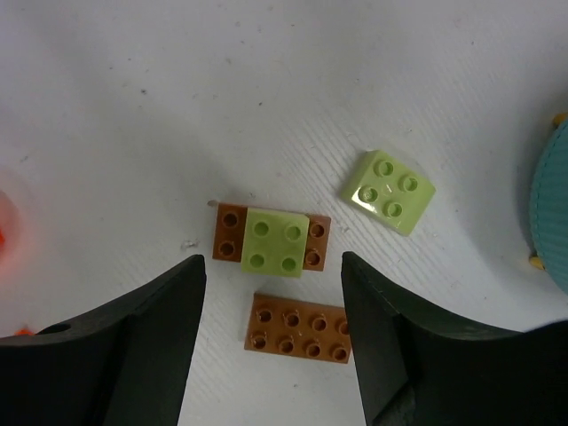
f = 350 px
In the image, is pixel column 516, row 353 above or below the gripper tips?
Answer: In the image, pixel column 516, row 353 is below the gripper tips.
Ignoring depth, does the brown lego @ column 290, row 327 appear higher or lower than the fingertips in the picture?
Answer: In the picture, the brown lego @ column 290, row 327 appears lower than the fingertips.
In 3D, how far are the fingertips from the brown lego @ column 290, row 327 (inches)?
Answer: 2.7 in from the fingertips.
